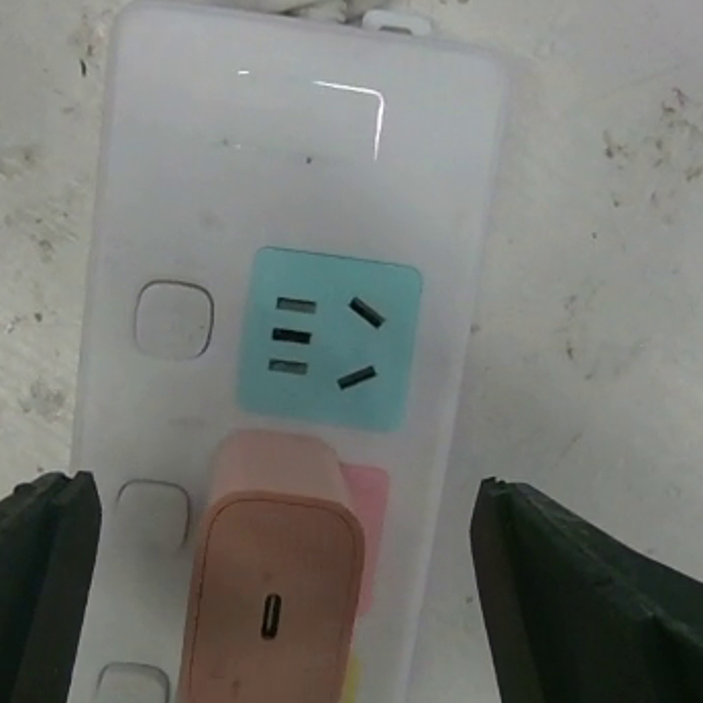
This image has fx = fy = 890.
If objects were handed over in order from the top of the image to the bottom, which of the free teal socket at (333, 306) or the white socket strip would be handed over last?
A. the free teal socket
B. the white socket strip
A
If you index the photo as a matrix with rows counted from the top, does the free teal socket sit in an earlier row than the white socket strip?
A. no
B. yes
A
